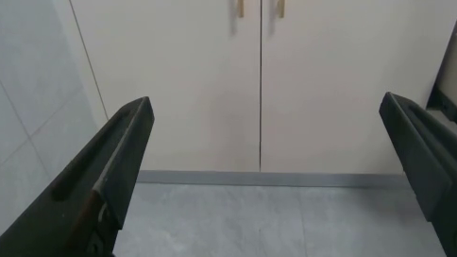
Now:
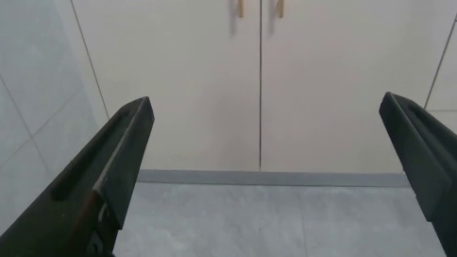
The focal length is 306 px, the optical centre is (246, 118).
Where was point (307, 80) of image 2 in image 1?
[307, 80]
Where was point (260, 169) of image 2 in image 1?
[260, 170]
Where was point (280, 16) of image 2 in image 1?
[281, 16]
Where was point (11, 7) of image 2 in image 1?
[9, 6]
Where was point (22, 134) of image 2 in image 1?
[20, 135]
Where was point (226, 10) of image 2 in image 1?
[226, 10]
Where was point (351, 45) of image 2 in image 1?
[352, 45]
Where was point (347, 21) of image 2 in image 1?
[349, 20]
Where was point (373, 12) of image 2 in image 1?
[374, 12]
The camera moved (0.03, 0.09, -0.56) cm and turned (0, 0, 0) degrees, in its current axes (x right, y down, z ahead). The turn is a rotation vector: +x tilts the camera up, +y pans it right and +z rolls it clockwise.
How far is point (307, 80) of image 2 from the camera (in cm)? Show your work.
In image 1: (307, 80)
Lens distortion: small
With the camera's turn undone = (307, 80) rotated by (0, 0, 0) degrees = (307, 80)
Shift in x = 307 − 307 = 0 px, too small to triangulate
Depth ≈ 72.2 cm
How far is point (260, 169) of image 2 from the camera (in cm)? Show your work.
In image 1: (260, 170)
Lens distortion: small
With the camera's turn undone = (260, 170) rotated by (0, 0, 0) degrees = (260, 170)
Shift in y = 170 − 169 = 1 px, too small to triangulate
Depth ≈ 90.5 cm
